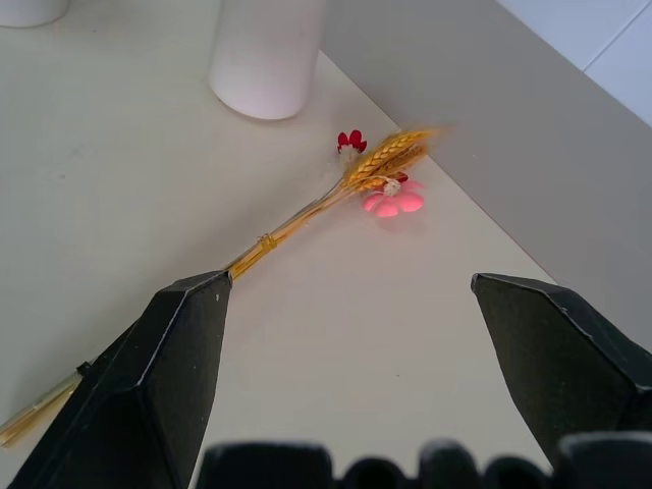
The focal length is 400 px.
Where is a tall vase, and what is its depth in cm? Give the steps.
Position in the image: (259, 89)
Edges: (214, 46), (315, 63)
Size in the image = sqrt((315 - 214)**2 + (63 - 46)**2) = 102 px
True size ~ 7.4 cm
Depth = focal length * true size / size in the image = 400 * 7.4 / 102 = 29.0 cm
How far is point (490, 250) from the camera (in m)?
0.348
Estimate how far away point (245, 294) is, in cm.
24.2
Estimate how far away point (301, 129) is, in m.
0.339
